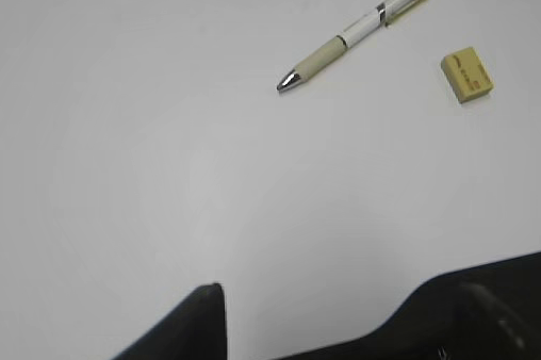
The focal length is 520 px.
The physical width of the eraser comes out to 0.9 inches.
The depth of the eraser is 13.4 inches.
